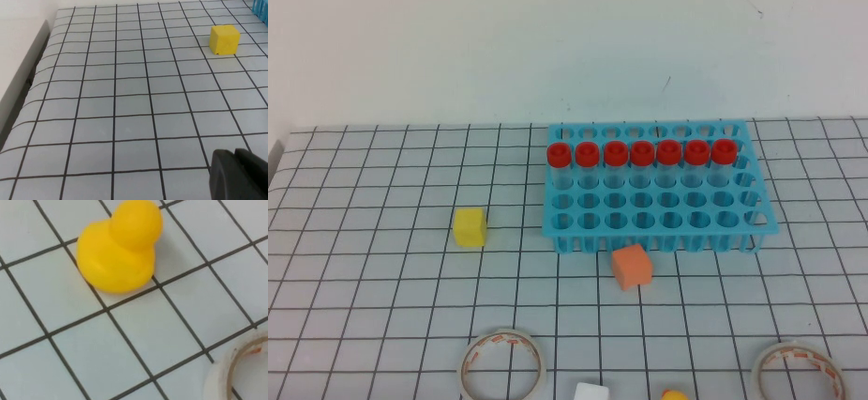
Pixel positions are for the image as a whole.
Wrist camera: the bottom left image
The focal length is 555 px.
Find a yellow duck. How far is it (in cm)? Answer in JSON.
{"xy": [121, 245], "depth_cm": 30.9}
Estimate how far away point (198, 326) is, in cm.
33.7
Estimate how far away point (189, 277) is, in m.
0.352
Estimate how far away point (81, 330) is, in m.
0.314
